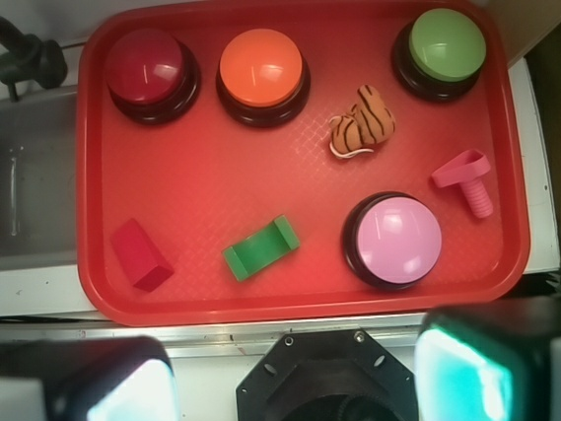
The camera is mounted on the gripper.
I'm curious how wide the orange button at (261, 61) is. Answer in m.

0.073 m

What is the depth value of the toy at (369, 123)? Answer in m.

0.294 m

Q: distance between the toy at (369, 123) and the orange button at (261, 61)? Answer in m.

0.111 m

How far off is the orange button at (261, 61) from whoever took this picture? Answer in m.

0.284 m

